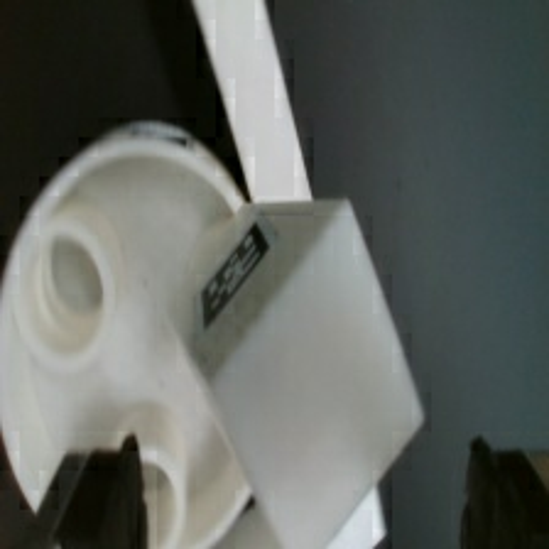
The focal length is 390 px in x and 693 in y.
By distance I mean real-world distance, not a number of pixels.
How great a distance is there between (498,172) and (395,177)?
2.17 inches

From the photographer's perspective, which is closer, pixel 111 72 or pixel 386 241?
pixel 111 72

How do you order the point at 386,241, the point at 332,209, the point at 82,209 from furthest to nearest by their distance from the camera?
the point at 386,241 > the point at 82,209 > the point at 332,209

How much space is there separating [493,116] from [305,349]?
15.6 centimetres

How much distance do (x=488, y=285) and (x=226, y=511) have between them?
14.7 cm

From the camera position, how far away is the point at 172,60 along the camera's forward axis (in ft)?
0.51

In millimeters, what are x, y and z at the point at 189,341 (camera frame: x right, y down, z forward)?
(-22, 10, 98)

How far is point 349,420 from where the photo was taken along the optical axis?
8.2 cm

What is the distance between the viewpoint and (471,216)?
0.638 feet

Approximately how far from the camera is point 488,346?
0.21 m

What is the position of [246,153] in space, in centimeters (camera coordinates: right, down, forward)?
(-1.1, -2.3, 13.7)

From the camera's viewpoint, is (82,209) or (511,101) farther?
(511,101)

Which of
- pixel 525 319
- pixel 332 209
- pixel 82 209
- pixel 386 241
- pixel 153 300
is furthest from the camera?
pixel 525 319

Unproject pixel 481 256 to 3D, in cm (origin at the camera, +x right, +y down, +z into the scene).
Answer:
(10.4, -0.4, 19.9)

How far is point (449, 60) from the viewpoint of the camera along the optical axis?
178 mm

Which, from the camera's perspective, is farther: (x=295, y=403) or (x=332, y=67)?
(x=332, y=67)

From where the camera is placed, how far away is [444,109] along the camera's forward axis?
182 millimetres

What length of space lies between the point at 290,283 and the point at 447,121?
0.14 meters

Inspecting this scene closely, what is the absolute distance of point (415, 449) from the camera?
212 mm

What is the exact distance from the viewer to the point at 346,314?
0.258ft

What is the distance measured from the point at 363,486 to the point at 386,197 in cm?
11.3

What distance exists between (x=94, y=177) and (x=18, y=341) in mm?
46

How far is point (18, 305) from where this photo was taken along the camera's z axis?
137 mm
